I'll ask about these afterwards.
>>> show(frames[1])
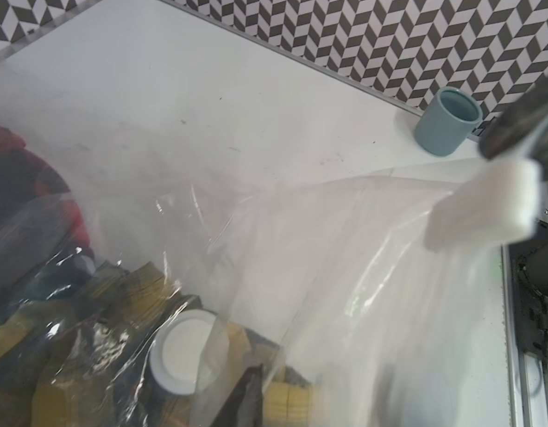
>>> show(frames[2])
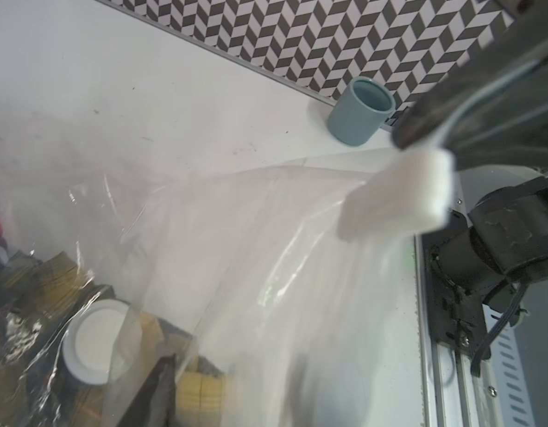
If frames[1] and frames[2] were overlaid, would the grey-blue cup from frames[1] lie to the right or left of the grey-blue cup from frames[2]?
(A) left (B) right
B
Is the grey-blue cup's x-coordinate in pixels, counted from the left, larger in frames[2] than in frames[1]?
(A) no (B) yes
A
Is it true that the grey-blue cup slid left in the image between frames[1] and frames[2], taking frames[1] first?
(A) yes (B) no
A
